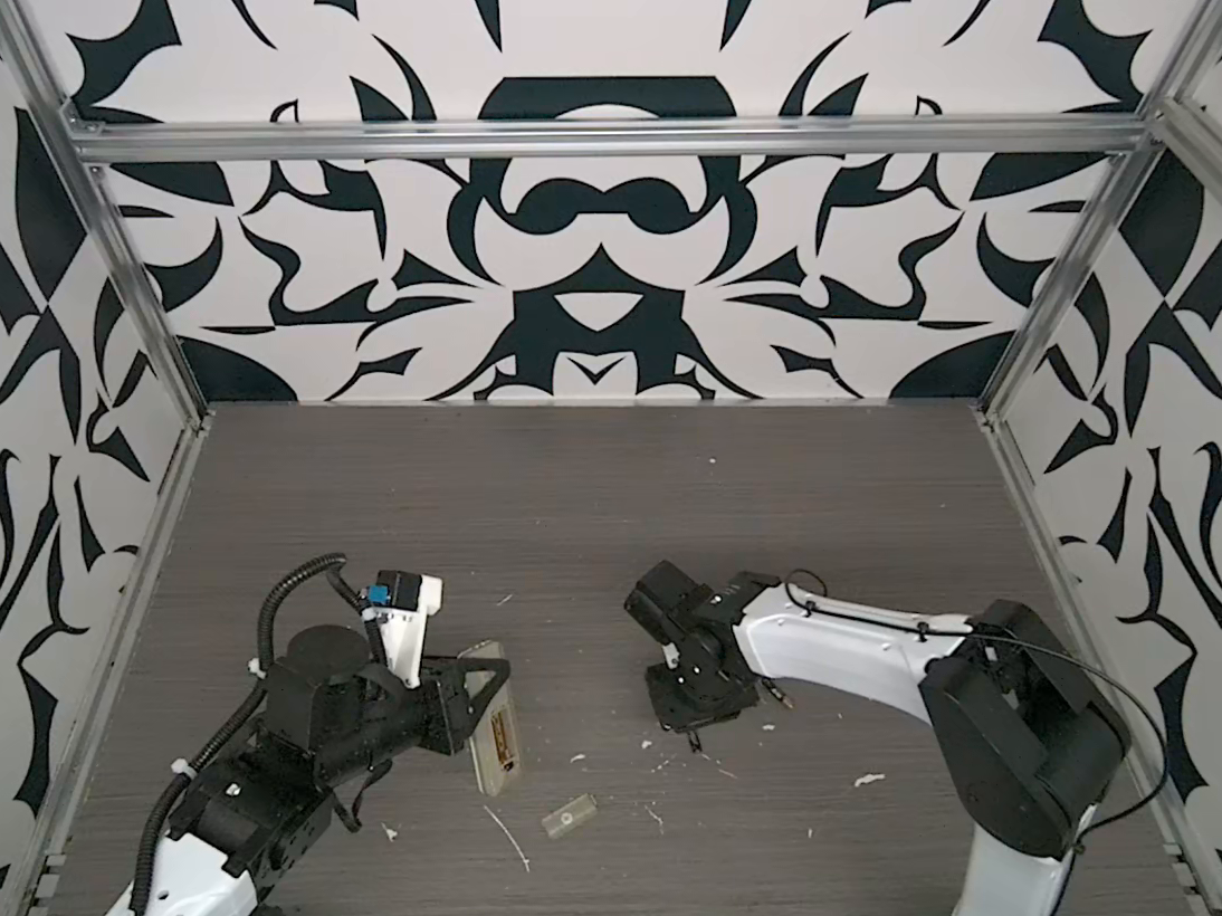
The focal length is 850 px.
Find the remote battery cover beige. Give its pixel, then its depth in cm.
(583, 808), 86.6 cm
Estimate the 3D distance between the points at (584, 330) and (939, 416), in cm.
53.8
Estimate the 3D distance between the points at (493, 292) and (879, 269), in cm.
51.1
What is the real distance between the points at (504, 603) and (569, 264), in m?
0.444
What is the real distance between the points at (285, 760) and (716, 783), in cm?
48.2
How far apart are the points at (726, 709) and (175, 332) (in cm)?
88.1
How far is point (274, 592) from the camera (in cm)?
54.1
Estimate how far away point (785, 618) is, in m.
0.637
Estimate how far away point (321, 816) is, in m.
0.582
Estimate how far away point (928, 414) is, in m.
1.237
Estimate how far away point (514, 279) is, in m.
1.114
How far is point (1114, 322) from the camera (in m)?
1.039
